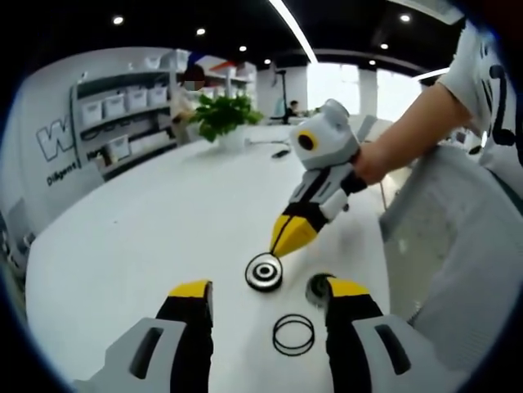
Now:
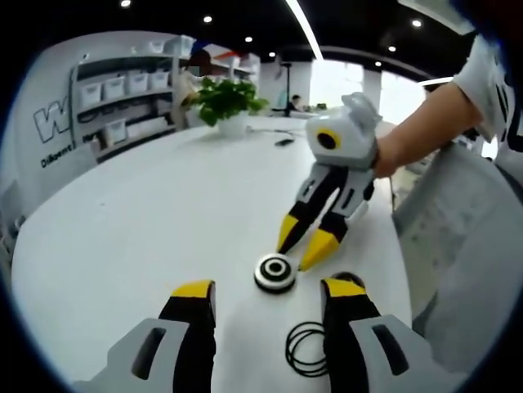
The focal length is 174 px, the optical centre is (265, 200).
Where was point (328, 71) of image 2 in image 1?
[323, 74]
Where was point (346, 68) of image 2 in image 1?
[341, 69]
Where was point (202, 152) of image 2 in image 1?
[203, 168]
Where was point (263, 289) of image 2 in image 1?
[254, 289]
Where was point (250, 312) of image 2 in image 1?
[245, 306]
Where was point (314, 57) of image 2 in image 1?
[308, 61]
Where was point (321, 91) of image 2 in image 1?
[318, 94]
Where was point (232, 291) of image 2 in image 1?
[231, 290]
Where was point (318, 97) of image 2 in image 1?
[315, 101]
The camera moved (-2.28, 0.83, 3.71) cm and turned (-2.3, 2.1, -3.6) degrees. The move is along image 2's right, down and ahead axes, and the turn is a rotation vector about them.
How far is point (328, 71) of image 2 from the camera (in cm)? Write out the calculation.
In image 1: (323, 74)
Lens distortion: too large to triangulate
Depth by eye ≈ 367.8 cm
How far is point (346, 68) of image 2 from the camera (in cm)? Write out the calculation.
In image 1: (341, 69)
Lens distortion: too large to triangulate
Depth by eye ≈ 346.5 cm
